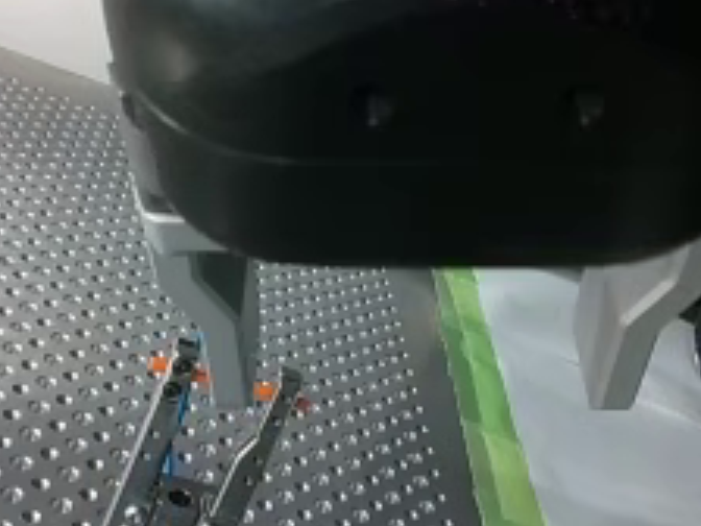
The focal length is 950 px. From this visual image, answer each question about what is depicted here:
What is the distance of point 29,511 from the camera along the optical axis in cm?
38.0

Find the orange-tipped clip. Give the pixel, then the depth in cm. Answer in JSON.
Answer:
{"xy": [264, 443], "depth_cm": 22.8}

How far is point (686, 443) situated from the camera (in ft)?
2.380

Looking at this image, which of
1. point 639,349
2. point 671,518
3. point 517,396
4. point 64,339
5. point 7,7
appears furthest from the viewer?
point 7,7

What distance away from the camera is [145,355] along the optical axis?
50.7cm

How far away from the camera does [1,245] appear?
545 millimetres

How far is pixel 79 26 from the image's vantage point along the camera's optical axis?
1.173 metres

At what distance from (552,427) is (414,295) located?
14.8 cm

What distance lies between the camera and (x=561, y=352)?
0.745 metres

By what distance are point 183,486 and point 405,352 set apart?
0.394 metres

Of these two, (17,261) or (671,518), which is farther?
(671,518)

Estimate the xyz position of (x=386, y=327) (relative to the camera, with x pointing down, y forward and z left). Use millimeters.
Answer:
(44, 647, -25)

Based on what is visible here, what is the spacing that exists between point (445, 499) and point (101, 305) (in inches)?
8.62

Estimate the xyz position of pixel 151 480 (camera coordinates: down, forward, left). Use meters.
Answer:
(0.054, 0.235, 0.050)

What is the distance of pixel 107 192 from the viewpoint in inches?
25.84

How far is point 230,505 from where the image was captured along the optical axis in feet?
0.779

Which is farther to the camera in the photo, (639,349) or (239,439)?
(239,439)

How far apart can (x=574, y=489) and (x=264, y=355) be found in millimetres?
205
